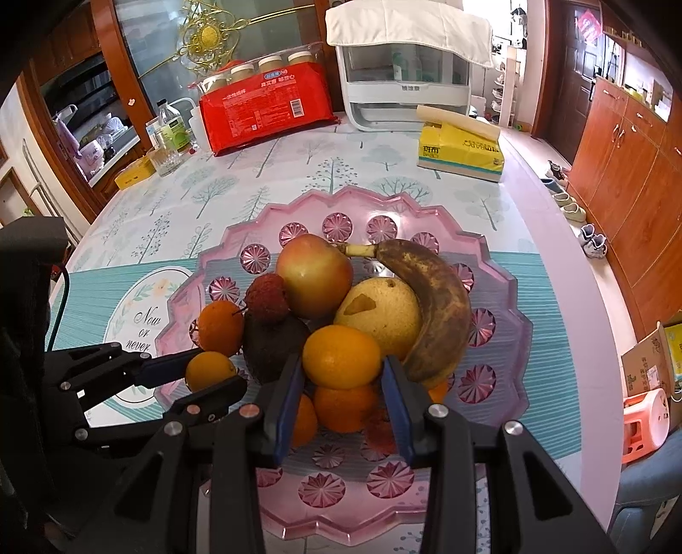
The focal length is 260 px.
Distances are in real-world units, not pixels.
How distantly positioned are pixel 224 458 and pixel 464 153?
411 millimetres

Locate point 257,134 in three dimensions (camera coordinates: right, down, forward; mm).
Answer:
(-182, -343, 467)

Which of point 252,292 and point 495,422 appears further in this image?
point 252,292

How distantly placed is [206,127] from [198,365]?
1.828 ft

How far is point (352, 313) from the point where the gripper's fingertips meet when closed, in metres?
0.059

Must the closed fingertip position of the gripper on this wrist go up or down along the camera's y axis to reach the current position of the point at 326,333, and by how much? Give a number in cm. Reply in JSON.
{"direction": "up", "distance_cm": 1.8}

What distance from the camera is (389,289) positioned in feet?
0.574

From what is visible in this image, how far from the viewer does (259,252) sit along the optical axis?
0.236 meters

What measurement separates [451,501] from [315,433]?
0.125m

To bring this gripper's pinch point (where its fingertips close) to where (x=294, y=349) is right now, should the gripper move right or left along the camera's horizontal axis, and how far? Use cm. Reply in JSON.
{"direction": "left", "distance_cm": 3.3}

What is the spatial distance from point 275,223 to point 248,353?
0.126 meters

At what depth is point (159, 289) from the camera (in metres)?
0.293

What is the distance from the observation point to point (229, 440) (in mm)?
62

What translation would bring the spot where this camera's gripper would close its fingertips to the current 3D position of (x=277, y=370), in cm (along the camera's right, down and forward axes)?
(-4.4, 1.6, 3.8)

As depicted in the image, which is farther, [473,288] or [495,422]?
[473,288]

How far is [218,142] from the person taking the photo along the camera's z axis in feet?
1.525

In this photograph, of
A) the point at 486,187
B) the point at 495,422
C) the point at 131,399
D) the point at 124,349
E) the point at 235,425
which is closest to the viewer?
the point at 235,425

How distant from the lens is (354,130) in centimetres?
46.3

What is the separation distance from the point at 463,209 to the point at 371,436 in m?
0.288

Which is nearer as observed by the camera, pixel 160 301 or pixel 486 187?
pixel 160 301

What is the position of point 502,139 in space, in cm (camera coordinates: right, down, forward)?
(34.3, -32.8, 40.7)

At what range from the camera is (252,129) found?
45.5cm

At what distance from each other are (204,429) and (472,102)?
340.4 centimetres

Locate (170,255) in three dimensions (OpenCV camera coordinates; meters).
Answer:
(-0.258, -0.058, 0.329)

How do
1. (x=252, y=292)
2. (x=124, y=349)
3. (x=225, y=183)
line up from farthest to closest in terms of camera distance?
(x=225, y=183) → (x=124, y=349) → (x=252, y=292)

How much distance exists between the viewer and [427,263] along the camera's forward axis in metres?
0.184

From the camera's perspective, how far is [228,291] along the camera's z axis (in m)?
0.220
